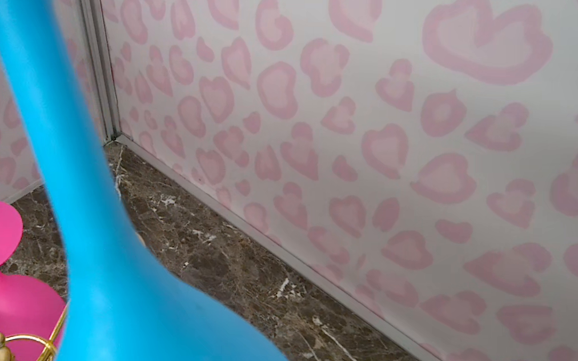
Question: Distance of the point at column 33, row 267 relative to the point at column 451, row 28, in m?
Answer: approximately 0.627 m

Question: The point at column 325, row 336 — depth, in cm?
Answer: approximately 57.5 cm

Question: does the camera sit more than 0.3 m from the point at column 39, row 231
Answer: yes

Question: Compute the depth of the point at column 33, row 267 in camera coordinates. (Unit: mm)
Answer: approximately 547 mm

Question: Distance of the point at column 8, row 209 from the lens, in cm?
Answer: approximately 25.8 cm

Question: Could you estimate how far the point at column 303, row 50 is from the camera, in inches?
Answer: approximately 20.4 in

